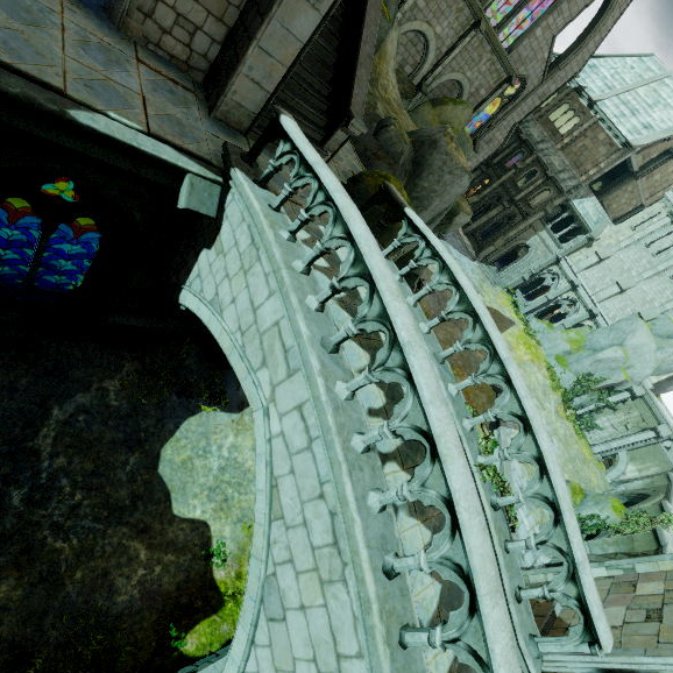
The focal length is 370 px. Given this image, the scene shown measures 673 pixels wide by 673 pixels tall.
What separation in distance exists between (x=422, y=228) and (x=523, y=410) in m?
3.95

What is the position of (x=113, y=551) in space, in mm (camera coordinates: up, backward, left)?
(-4687, -7989, 4866)

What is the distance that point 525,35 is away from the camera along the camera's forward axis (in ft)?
83.7

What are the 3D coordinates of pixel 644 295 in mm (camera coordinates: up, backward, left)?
(3570, -32684, -26716)

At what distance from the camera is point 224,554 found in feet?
30.1

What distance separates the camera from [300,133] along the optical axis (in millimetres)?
6055

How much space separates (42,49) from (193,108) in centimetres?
239

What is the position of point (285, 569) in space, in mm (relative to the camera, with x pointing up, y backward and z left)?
(-3071, -4834, 668)

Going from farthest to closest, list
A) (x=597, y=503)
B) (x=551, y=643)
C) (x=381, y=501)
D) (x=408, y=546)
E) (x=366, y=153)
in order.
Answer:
1. (x=597, y=503)
2. (x=366, y=153)
3. (x=551, y=643)
4. (x=408, y=546)
5. (x=381, y=501)

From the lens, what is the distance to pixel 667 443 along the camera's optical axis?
30.5m

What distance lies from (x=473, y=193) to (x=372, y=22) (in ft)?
128

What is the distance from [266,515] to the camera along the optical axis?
201 inches

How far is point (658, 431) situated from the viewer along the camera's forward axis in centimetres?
3026

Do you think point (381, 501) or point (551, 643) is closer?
point (381, 501)

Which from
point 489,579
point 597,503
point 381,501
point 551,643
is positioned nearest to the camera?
point 489,579

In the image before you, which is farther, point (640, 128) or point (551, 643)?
point (640, 128)

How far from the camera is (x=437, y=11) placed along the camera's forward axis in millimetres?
22289

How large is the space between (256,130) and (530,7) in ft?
100

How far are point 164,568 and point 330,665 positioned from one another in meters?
5.80

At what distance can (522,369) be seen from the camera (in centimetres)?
3040

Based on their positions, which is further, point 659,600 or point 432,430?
point 659,600

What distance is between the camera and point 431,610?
475 centimetres

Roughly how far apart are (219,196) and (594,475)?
35977 millimetres
